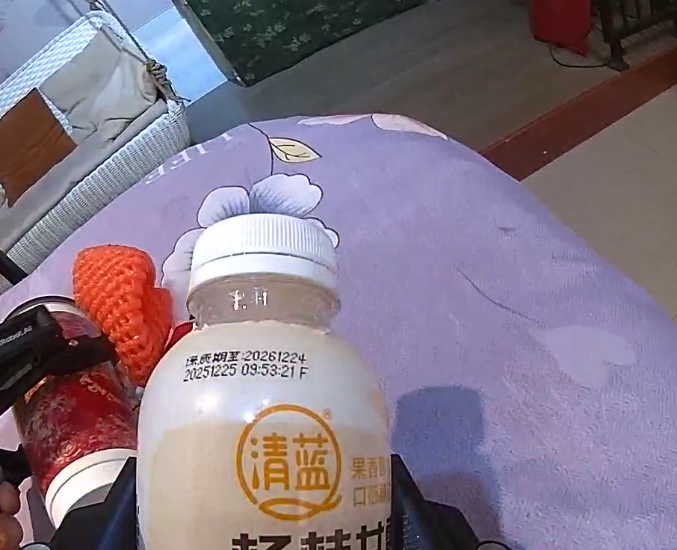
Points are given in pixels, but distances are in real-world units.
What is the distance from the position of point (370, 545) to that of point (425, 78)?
1.640 m

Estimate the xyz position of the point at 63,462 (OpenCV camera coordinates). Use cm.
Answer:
(-12.4, 8.3, 16.9)

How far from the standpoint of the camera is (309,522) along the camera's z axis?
0.072 m

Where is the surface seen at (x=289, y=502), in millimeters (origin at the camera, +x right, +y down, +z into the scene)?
(-8, 39, 73)

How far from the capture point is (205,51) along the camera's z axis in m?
2.285

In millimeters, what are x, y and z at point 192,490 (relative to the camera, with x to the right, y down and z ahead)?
(-25, 38, 71)

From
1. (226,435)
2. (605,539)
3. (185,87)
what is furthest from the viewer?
(185,87)

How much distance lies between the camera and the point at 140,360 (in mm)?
215

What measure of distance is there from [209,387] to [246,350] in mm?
11

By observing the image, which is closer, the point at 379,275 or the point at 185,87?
the point at 379,275

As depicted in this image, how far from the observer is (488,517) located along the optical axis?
0.144 metres

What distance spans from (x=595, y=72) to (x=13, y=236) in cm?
192.5

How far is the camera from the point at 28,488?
22.5cm

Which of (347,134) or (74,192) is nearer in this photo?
(347,134)

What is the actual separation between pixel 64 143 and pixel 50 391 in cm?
167.0

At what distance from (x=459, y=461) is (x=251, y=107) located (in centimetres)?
197.9

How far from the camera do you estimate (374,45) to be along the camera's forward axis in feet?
6.194

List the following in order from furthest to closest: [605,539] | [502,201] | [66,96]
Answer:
[66,96], [502,201], [605,539]

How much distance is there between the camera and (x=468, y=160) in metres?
0.298

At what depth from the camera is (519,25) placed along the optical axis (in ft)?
5.188

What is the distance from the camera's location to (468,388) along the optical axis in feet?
0.612

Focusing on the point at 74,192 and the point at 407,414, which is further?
the point at 74,192
